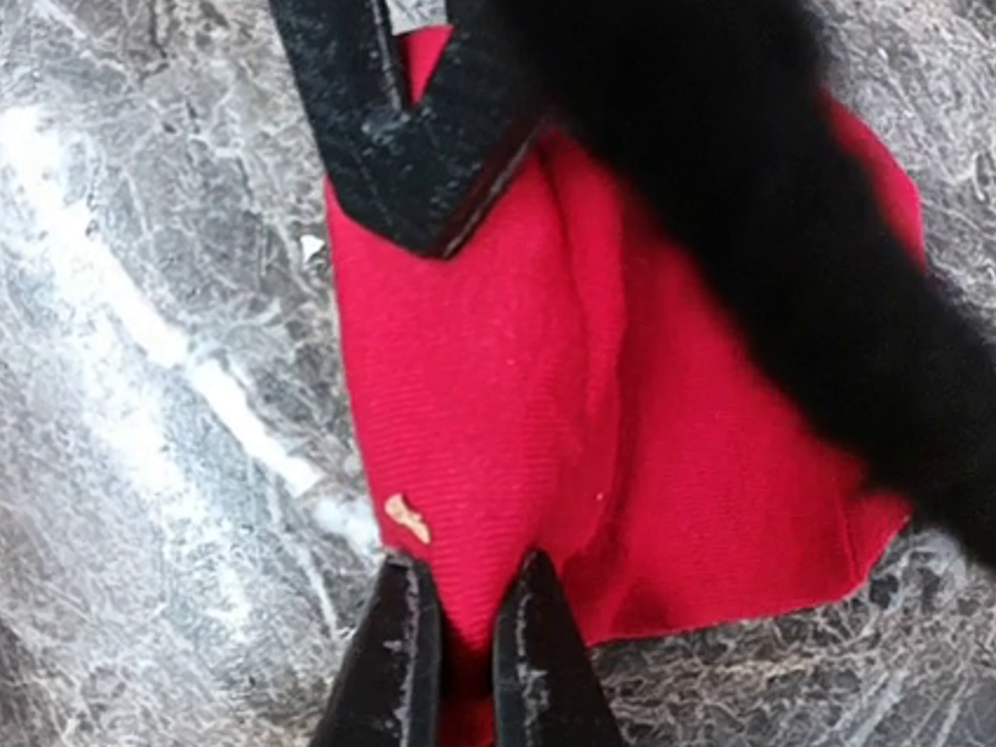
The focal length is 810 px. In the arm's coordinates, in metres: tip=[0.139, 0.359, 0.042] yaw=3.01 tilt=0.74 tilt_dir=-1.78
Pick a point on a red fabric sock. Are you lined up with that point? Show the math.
Red fabric sock: at (560, 400)
Going straight down, the gripper lands at: (461, 596)
Gap right in the picture ≈ 0.010 m
Gap up in the picture ≈ 0.021 m
Picture right, in the arm's axes = (cos(yaw), sin(yaw)) = (cos(3.01), sin(3.01)) = (-0.991, 0.131)
Picture up, in the arm's axes = (-sin(yaw), cos(yaw)) = (-0.131, -0.991)
Move = gap right * picture right + gap up * picture up = 0.010 * (-0.991, 0.131) + 0.021 * (-0.131, -0.991) = (-0.013, -0.020) m
New position = tip + move = (0.139, 0.359) + (-0.013, -0.020) = (0.126, 0.339) m
Distance to move = sqrt((-0.013)^2 + (-0.020)^2) = 0.024 m
Lined up (within 0.02 m)? 0.024 >= 0.02, so no
